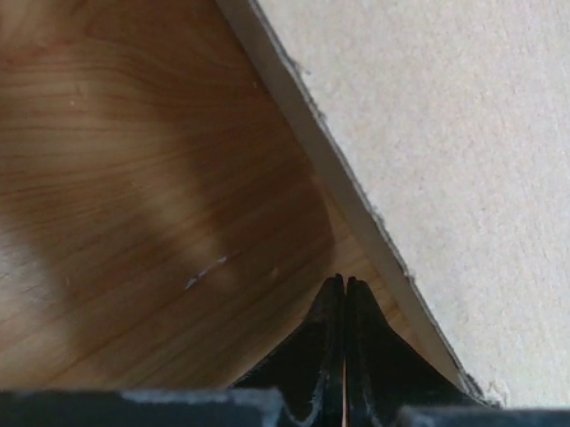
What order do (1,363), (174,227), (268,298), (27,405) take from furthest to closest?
(268,298)
(174,227)
(1,363)
(27,405)

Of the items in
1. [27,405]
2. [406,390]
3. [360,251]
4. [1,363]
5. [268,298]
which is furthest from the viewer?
[360,251]

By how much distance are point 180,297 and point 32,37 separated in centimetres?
5.8

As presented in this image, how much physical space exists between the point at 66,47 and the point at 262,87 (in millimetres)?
47

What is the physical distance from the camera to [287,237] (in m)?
0.147

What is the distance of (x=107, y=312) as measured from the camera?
4.42 inches

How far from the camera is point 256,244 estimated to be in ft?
0.457

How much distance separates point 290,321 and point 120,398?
115 mm

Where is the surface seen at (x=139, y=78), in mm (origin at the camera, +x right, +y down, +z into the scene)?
(-29, -27, 116)

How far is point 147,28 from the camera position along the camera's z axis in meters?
0.117

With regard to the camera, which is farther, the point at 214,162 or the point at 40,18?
the point at 214,162

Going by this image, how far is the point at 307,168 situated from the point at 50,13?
0.072 metres

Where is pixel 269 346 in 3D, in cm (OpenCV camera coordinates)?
(-0.4, 3.4, 14.3)

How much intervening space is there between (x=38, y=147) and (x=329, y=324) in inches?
2.45

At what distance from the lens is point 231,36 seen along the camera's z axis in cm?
13.2

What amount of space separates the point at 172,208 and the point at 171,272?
1.4 cm

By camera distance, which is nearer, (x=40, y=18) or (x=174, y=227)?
(x=40, y=18)

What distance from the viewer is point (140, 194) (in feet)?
0.383

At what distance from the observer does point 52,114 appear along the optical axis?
0.104 meters

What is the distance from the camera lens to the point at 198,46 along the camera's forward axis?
126 millimetres

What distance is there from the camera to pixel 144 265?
0.386 ft

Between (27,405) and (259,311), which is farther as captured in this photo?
(259,311)

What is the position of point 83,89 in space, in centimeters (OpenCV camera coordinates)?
(-3.7, -2.3, 10.8)
